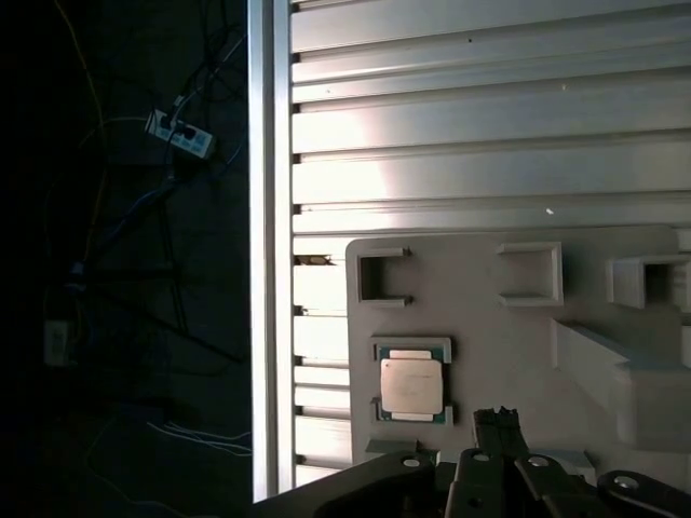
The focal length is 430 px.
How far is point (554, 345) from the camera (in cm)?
28.4
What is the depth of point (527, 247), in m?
0.259
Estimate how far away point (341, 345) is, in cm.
32.3
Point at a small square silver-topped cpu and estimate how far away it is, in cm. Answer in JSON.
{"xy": [411, 382], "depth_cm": 29.5}
